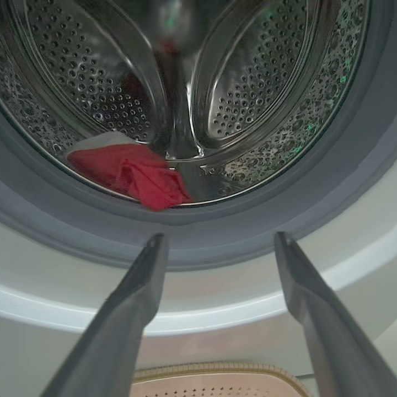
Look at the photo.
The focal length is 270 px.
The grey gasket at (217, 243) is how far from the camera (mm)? 218 millimeters
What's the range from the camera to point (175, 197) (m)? 0.260 meters
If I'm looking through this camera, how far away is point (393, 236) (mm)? 221 millimeters
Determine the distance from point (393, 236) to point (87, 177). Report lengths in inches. 11.0 inches
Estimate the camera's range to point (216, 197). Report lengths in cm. 26.7 centimeters
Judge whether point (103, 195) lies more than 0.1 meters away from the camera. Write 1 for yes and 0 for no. 1
